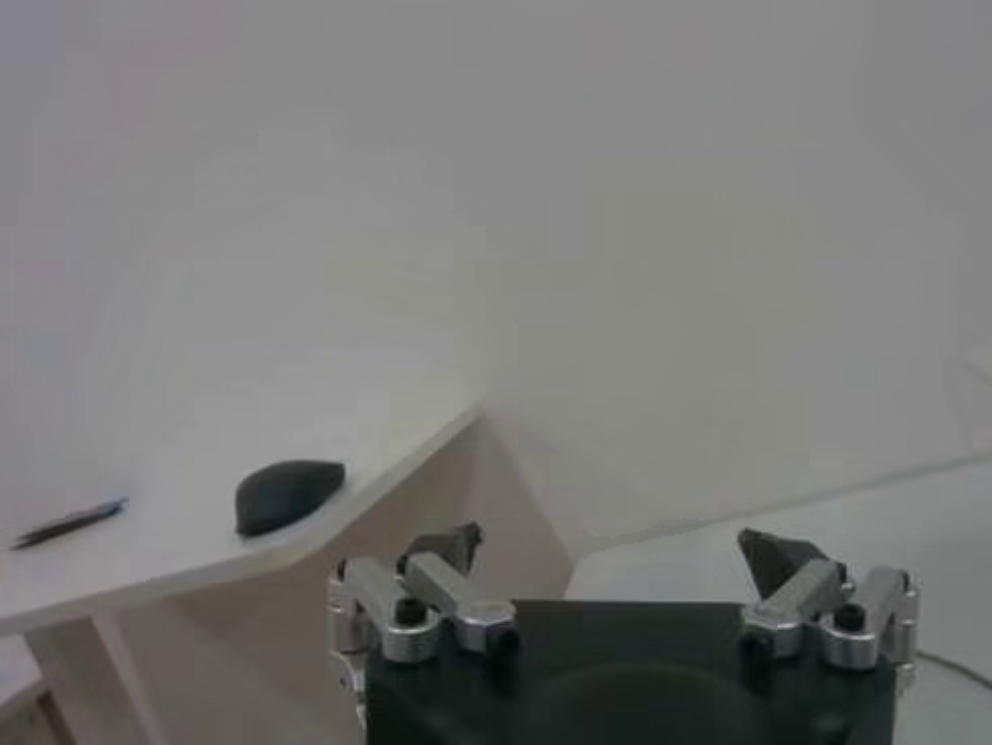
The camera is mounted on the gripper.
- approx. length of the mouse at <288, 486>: 0.08 m.
